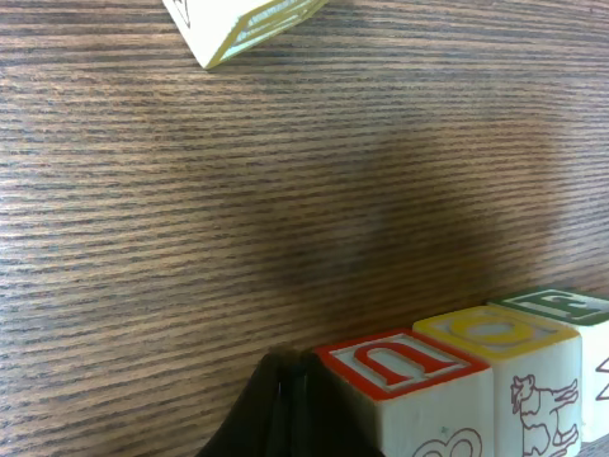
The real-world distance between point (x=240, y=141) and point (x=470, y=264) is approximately 3in.
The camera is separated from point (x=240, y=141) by 4in.
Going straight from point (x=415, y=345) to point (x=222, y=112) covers 3in.
